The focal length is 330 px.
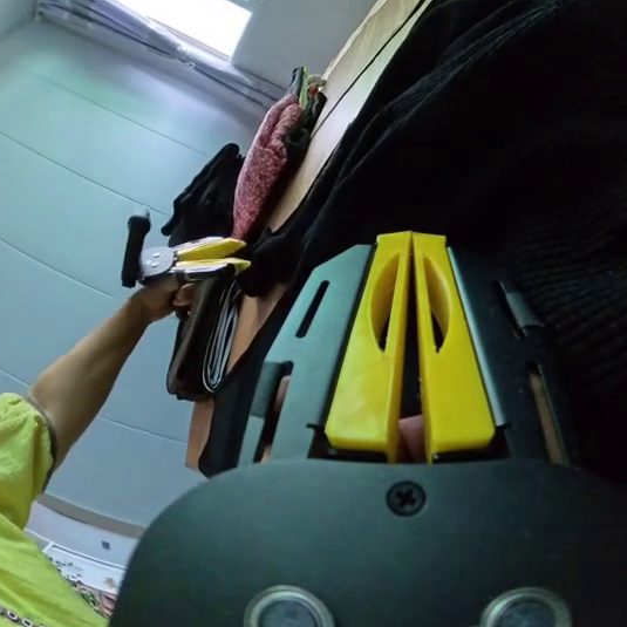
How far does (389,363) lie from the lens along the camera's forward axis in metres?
0.076

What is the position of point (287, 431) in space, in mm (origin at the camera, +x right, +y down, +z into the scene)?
(-6, 25, 70)

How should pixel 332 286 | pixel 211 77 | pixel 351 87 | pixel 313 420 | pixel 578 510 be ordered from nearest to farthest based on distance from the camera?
1. pixel 578 510
2. pixel 313 420
3. pixel 332 286
4. pixel 351 87
5. pixel 211 77

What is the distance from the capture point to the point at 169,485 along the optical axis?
1636mm

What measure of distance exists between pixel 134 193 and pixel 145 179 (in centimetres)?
13.6

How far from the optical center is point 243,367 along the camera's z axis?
0.660 m

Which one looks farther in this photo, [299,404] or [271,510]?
[299,404]

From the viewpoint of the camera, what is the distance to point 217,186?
1125 millimetres

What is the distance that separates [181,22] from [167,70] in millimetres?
421

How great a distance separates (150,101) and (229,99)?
65.6cm

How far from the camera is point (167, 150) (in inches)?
85.37

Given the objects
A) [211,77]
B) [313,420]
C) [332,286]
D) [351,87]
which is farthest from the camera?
[211,77]

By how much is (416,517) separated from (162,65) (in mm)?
3274

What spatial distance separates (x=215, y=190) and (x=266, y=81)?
1.835m

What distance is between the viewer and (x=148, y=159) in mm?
2094

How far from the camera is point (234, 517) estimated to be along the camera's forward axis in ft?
0.177

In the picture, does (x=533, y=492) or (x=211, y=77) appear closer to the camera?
(x=533, y=492)

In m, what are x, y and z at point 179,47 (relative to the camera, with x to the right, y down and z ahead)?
(-1.260, -2.003, 2.087)

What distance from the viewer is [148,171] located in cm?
206.9

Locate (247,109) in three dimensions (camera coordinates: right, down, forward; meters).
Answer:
(-0.647, -1.639, 2.462)

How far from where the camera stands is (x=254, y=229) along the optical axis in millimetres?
1109

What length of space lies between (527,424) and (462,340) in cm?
2.6

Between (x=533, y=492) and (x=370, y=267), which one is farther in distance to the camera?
(x=370, y=267)
